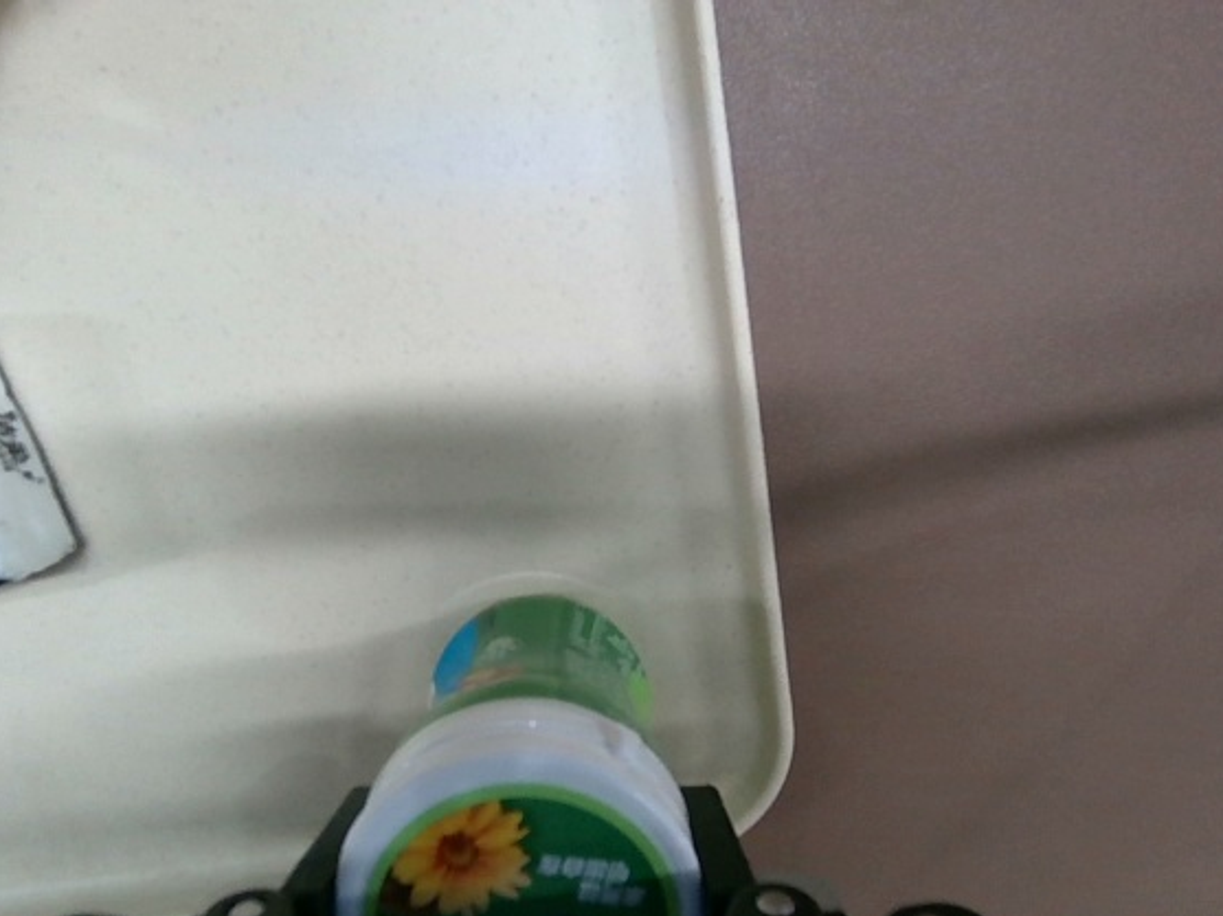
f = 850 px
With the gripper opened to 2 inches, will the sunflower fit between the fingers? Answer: Yes
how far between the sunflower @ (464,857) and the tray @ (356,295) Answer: ~4.6 inches
